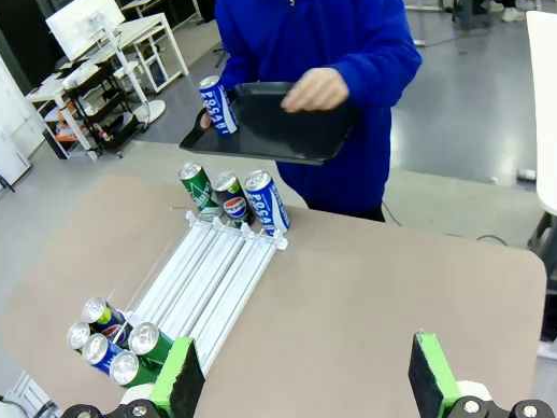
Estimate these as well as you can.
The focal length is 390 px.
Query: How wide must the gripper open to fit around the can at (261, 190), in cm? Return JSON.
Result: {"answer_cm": 5.1}
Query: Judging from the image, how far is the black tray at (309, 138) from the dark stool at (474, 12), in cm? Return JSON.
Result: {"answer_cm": 327.3}
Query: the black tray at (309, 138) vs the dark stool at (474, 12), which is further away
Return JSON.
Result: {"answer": "dark stool"}
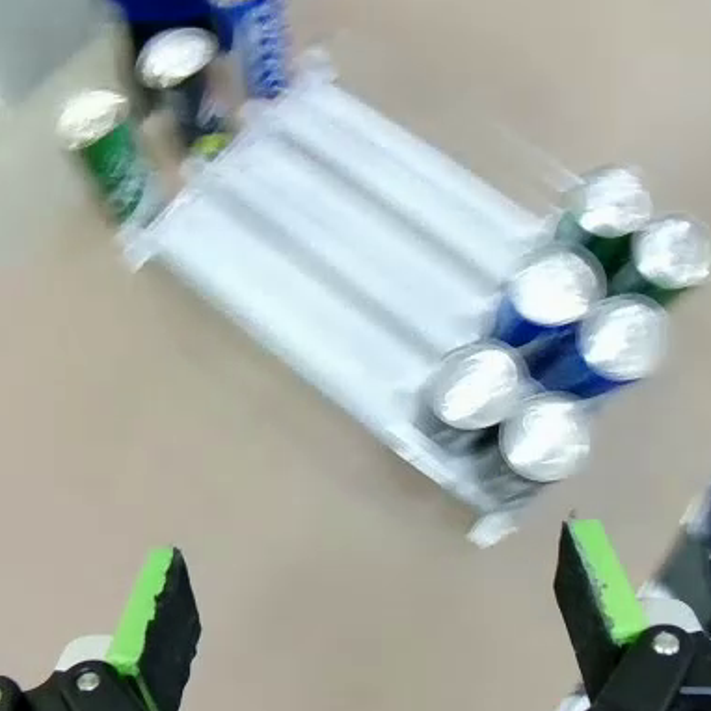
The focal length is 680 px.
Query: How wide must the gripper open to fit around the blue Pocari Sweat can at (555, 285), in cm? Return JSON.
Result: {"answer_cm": 4.6}
